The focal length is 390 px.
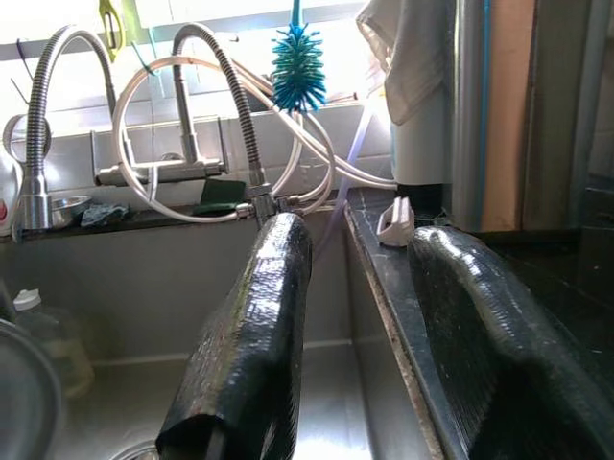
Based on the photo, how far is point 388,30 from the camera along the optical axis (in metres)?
0.419

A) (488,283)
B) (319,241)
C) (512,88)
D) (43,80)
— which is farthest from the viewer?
(319,241)

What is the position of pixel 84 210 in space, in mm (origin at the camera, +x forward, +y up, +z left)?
(572, 22, 336)

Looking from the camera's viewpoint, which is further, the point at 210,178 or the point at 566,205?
the point at 210,178

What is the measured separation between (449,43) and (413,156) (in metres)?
0.125

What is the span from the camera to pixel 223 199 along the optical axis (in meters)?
0.574

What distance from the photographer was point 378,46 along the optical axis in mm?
451

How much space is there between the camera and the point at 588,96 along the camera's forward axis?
30.6 centimetres

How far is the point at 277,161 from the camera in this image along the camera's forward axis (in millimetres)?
576

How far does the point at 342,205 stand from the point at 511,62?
26.5 cm

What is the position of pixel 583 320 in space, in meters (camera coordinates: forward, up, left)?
(0.226, -0.058, -0.167)

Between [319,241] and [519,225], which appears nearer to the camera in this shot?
[519,225]

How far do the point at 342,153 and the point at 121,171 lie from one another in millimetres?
317

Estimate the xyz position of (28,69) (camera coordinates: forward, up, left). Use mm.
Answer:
(574, 237, 424)

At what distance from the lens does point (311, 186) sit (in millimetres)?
570

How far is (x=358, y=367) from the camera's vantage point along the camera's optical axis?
0.492 meters

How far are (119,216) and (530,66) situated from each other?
53.8 cm

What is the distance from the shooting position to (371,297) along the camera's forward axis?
0.317 metres

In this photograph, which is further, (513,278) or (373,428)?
(373,428)

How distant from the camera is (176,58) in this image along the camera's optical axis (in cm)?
49.9

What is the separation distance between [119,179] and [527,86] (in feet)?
1.679

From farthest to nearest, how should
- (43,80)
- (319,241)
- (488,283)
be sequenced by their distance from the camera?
1. (319,241)
2. (43,80)
3. (488,283)

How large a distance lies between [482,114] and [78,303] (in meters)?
0.610
